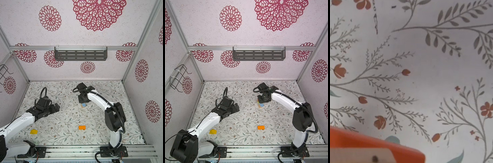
The camera is separated from the spot at (x=353, y=113) by 194 mm.
The distance from the spot at (x=353, y=113) to the spot at (x=344, y=109) is 8 mm.
The distance between the camera and the spot at (x=359, y=3) comes out to 202 mm.
The photo places the spot at (x=397, y=85) at a depth of 206 mm.
Along the camera's viewing axis, the spot at (x=336, y=156) is 72 mm out.
In this image, the depth of the spot at (x=433, y=76) is roughly 215 mm.
Looking through the camera, the spot at (x=344, y=109) is about 193 mm away.
The spot at (x=367, y=53) lies at roughly 201 mm from the camera.
